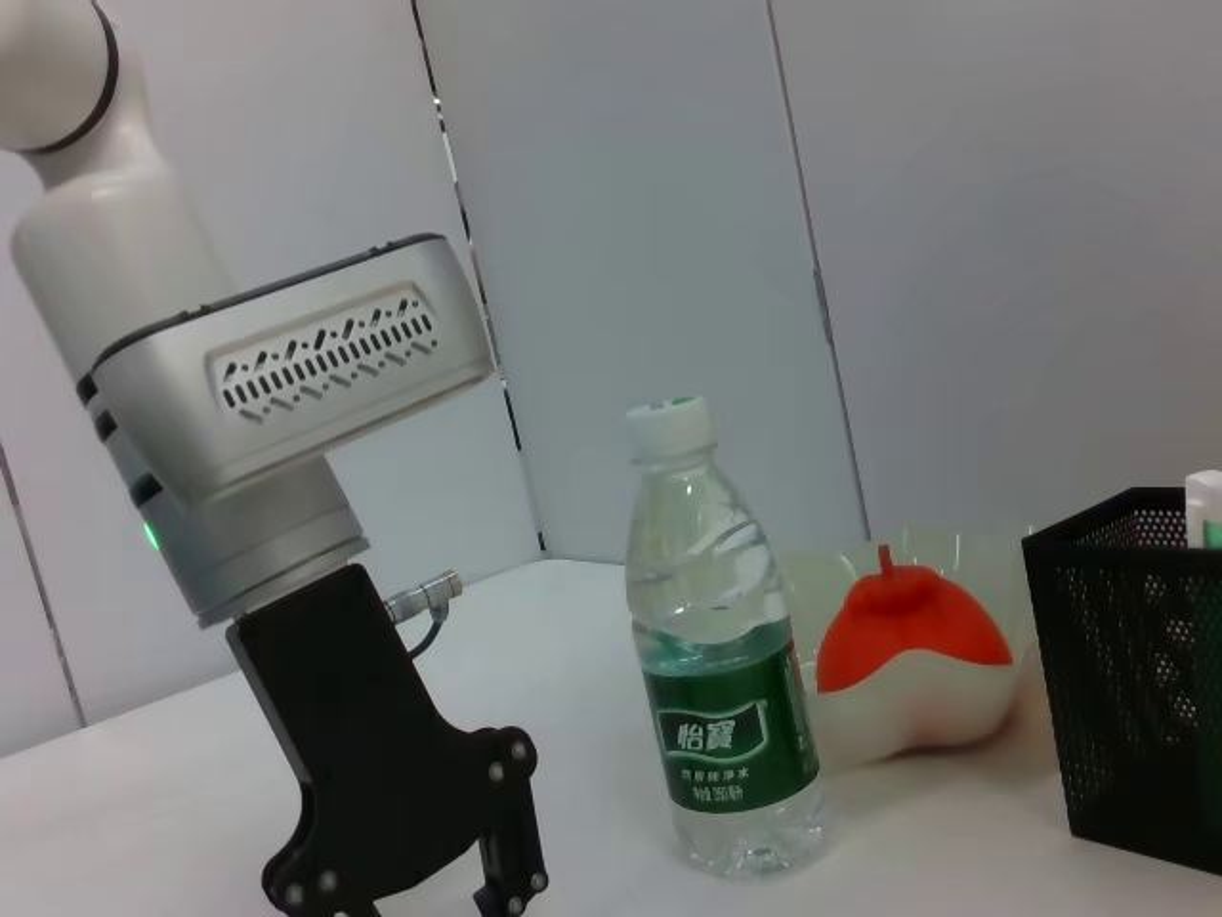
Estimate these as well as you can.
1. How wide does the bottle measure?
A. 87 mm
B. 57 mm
B
